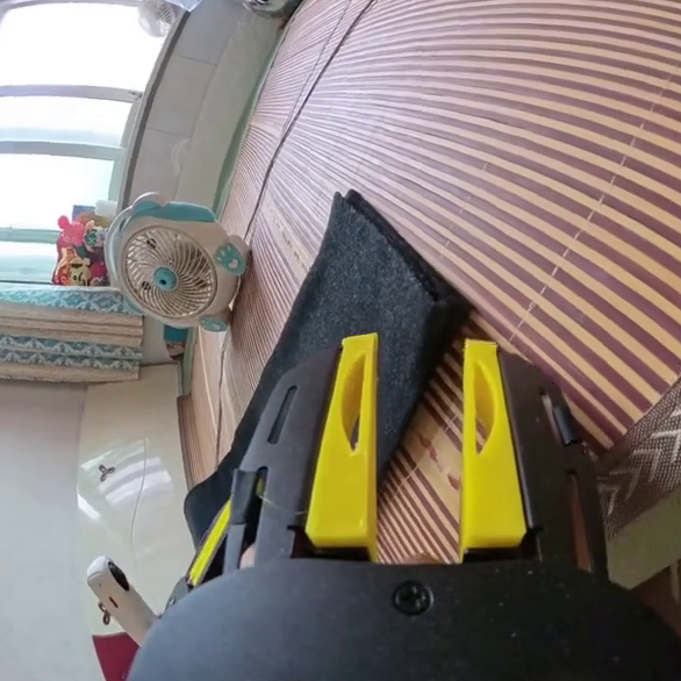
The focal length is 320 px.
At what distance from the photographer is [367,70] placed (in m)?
0.298

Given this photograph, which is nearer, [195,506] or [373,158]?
[373,158]

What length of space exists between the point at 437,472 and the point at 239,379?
546 mm

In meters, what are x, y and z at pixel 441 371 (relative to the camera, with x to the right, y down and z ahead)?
(0.064, 0.020, 0.201)

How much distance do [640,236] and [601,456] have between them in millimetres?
101

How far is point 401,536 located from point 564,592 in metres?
0.228

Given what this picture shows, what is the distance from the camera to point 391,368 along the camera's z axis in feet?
0.735

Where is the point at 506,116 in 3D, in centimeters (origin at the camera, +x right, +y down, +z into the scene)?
(9.0, -13.7, 15.1)

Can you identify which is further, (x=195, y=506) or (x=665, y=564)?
(x=195, y=506)

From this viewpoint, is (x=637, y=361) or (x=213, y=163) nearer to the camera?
(x=637, y=361)

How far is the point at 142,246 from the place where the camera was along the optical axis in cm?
62.6

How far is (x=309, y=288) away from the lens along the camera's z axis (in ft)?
1.136

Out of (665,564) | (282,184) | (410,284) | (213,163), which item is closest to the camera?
(665,564)

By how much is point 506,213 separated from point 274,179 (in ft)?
1.673

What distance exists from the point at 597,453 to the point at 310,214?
38.5 cm

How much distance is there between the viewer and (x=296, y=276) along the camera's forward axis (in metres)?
0.420

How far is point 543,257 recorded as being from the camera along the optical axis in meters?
0.136

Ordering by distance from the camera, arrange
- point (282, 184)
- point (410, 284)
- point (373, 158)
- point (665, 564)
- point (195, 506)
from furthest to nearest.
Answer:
point (195, 506) > point (282, 184) > point (373, 158) > point (410, 284) > point (665, 564)

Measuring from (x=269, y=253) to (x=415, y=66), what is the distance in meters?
0.370

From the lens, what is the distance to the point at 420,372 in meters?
0.204

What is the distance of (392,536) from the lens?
243mm

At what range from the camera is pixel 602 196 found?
0.107 metres

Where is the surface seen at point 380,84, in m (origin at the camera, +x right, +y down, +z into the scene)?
(0.024, -0.258, 0.272)
